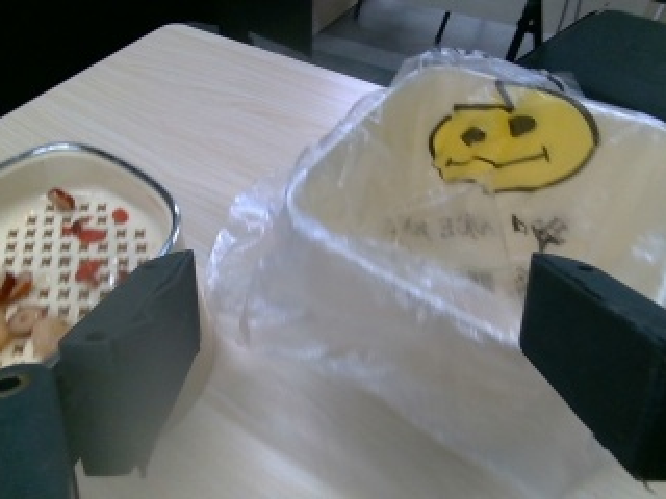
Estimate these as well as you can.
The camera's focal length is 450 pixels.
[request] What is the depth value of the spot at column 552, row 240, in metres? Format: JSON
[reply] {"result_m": 0.304}
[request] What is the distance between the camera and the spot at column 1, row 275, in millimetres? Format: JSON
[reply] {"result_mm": 245}
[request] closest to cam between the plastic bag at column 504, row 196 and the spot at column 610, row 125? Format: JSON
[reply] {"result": "spot at column 610, row 125"}
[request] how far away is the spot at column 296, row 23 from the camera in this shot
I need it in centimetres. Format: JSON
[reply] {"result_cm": 150.9}
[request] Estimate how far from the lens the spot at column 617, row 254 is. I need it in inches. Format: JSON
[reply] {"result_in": 10.9}
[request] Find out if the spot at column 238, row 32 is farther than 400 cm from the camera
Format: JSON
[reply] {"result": false}
